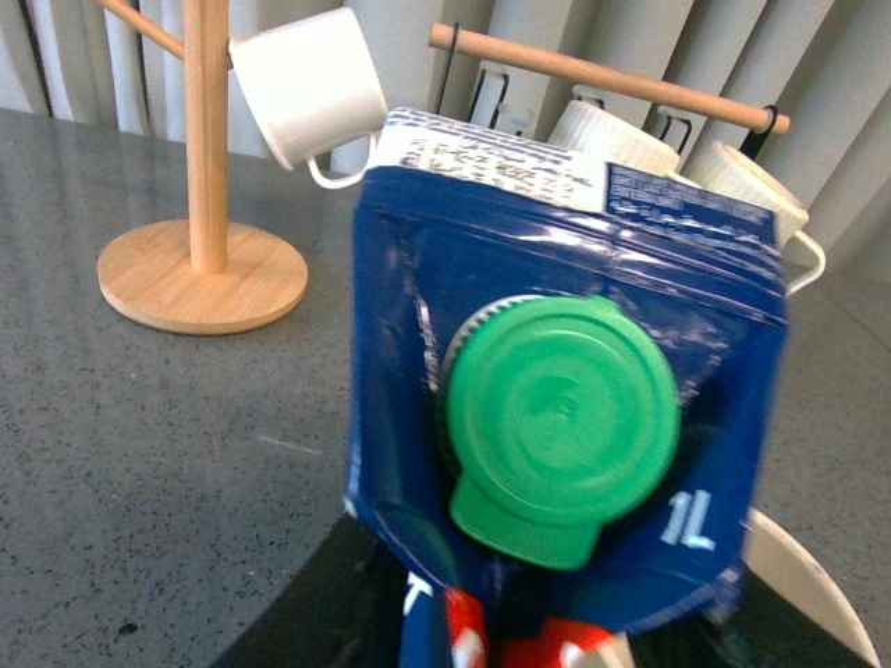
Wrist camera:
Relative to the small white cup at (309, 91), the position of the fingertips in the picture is lower.
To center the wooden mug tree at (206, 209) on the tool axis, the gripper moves 6.0 inches left and 1.1 inches down.
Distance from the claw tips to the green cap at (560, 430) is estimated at 1.3 inches.
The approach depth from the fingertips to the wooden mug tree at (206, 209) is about 9.9 inches.
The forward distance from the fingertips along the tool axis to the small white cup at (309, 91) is 9.2 inches.
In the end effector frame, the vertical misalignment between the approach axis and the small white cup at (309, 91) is 1.5 inches up.
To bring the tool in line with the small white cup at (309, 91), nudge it left.
